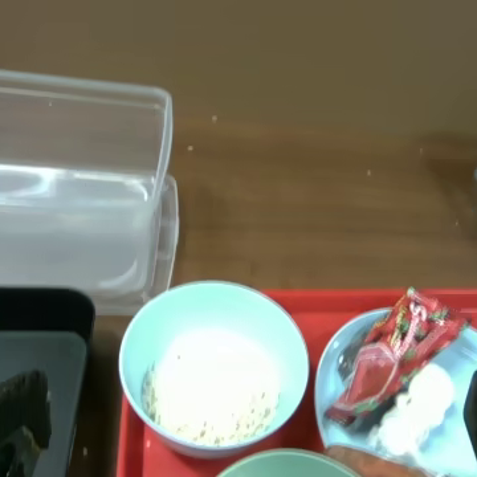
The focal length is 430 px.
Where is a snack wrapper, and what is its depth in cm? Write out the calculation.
Location: (399, 347)
Endpoints: (365, 338), (409, 380)
Size in the image = sqrt((409 - 365)**2 + (380 - 338)**2) = 61 px
Real size ~ 4.6 cm
Depth = focal length * real size / size in the image = 430 * 4.6 / 61 = 32.4 cm
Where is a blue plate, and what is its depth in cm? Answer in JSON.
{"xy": [333, 355], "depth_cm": 32.6}
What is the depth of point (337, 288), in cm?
39.9
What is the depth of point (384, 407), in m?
0.298
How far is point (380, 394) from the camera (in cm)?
29.3
